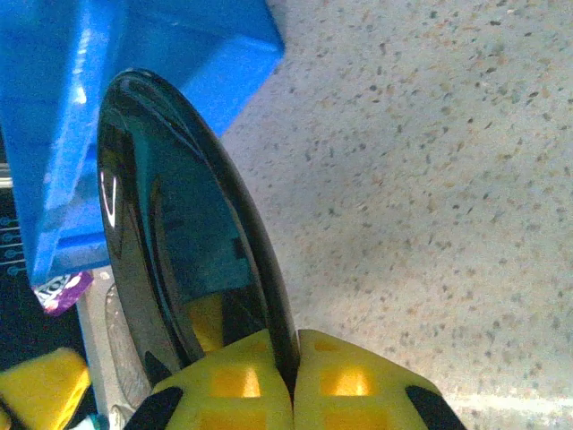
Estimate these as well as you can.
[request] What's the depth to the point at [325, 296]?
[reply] 0.181 metres.
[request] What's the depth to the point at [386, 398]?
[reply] 0.059 metres.
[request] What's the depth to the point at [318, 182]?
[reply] 0.176 metres.
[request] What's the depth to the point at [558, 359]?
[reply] 0.109 metres.
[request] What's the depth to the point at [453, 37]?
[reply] 0.121 metres.
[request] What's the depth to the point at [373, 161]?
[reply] 0.151 metres.
